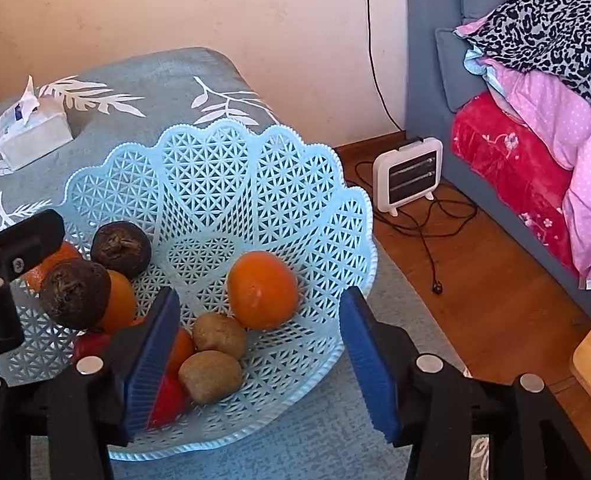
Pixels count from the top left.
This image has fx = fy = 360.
Q1. The surface at (524, 261) closer than the surface at (322, 350)?
A1. No

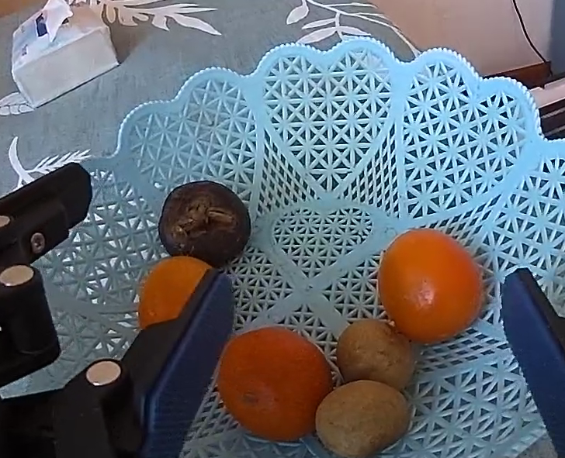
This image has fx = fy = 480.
Q2. The surface at (362, 346) closer than the surface at (250, 171)?
A2. Yes

